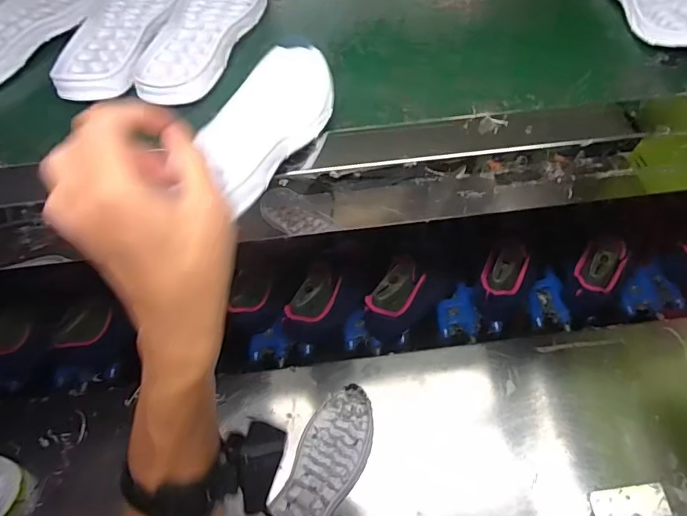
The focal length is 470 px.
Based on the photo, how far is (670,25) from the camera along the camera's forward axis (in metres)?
0.42

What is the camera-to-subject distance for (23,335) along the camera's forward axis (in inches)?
28.03

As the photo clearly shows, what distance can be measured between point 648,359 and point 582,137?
432mm

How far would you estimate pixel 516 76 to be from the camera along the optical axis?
1.374 feet

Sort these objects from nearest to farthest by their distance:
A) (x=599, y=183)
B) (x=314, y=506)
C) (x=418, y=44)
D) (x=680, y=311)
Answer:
(x=599, y=183), (x=418, y=44), (x=314, y=506), (x=680, y=311)

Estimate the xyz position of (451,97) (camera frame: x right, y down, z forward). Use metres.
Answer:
(0.098, -0.144, 0.413)

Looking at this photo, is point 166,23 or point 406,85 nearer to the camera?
point 406,85

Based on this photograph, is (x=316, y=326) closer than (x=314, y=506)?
No

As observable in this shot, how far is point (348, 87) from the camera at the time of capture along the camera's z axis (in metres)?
0.43

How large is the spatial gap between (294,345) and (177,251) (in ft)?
1.50

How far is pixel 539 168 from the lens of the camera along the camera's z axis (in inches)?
15.06

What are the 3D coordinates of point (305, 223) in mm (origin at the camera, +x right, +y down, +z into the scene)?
(-55, -53, 734)

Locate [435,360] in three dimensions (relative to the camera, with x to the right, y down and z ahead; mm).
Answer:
(125, 136, 617)

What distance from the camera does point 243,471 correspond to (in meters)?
0.34

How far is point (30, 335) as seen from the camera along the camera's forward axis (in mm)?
712

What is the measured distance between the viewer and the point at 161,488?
1.042 feet

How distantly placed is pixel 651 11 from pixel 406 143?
0.30 metres

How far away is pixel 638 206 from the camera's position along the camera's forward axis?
71.3cm

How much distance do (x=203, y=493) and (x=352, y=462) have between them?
0.28 metres

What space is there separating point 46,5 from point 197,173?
1.350 ft

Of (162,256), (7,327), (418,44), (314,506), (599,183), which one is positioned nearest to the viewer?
(162,256)

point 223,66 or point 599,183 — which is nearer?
point 599,183

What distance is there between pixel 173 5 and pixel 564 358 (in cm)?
62.3
